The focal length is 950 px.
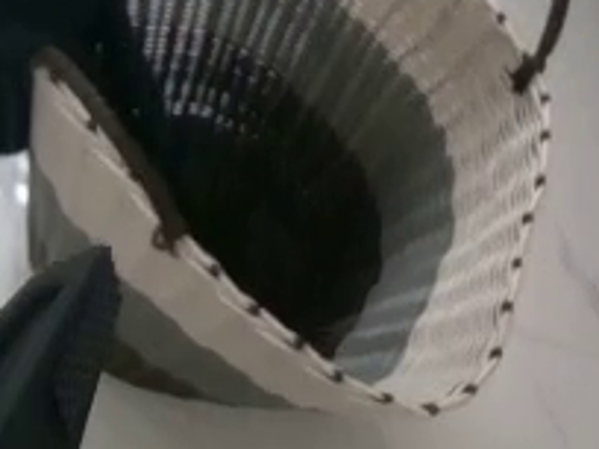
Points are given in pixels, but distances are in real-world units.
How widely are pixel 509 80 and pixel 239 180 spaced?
1.193ft

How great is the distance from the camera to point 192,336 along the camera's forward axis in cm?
73.0

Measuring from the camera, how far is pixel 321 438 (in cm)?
106.9

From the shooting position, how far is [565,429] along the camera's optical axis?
1.16 m

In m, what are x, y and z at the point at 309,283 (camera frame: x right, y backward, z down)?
(0.012, -1.028, 0.064)

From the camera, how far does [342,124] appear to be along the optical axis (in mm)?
980

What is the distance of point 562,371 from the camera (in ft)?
3.87

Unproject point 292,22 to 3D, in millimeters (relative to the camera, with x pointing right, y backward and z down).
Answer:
(-5, -932, -193)

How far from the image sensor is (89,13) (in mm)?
632

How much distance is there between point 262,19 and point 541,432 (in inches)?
23.75

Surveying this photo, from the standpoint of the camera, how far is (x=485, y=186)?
2.633 ft

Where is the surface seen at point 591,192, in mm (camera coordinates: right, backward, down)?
(395, -1262, -44)

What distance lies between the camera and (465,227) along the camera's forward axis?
82.4 cm

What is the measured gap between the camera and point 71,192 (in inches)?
27.96
